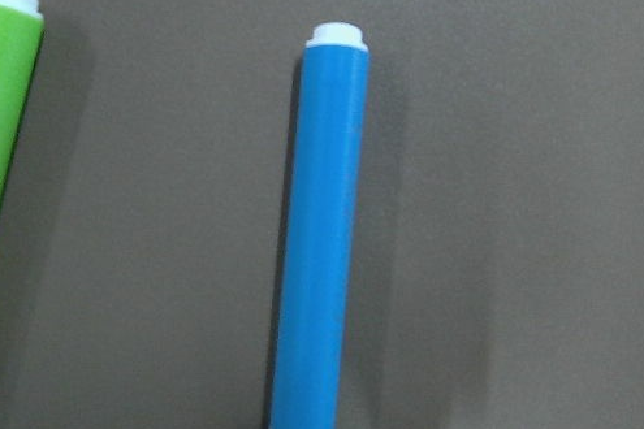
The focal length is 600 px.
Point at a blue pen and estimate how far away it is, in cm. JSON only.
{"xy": [335, 68], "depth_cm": 13.8}
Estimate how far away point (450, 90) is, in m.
0.152
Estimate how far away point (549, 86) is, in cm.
15.3
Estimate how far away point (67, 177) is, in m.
0.150
